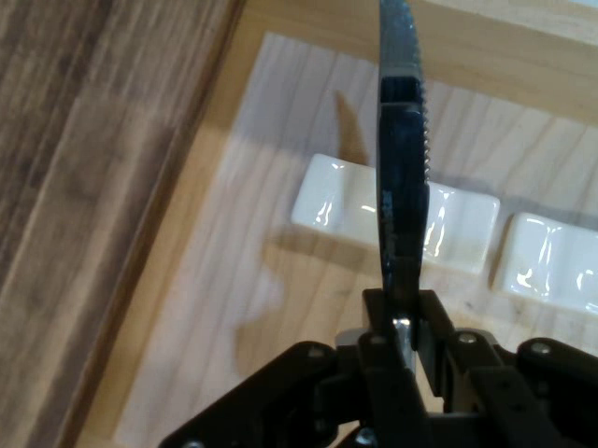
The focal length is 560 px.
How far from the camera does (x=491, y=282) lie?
30.3 centimetres

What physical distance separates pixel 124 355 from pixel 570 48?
286 millimetres

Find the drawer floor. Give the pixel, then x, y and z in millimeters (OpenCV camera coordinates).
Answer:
[234,279], at (-39, 34, 336)

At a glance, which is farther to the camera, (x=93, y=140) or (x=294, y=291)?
(x=294, y=291)

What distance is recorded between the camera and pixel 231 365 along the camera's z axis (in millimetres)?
332

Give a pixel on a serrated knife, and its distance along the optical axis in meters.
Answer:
[403, 187], 0.155 meters

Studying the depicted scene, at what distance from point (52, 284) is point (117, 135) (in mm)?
68

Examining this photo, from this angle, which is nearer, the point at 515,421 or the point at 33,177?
the point at 515,421

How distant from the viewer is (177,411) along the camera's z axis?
335 millimetres

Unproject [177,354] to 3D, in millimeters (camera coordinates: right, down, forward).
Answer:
(-73, 78, 338)

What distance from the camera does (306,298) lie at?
0.327 m

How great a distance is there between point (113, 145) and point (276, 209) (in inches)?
4.69

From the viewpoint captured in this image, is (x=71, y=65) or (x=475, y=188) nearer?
(x=71, y=65)

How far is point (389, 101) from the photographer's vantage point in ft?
0.492

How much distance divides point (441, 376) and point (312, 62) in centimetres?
23.9

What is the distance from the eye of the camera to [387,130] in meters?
0.151

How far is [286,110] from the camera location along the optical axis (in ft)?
1.116

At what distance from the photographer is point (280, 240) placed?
0.333 metres

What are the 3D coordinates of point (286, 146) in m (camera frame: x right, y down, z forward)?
(-0.008, -0.046, 0.338)
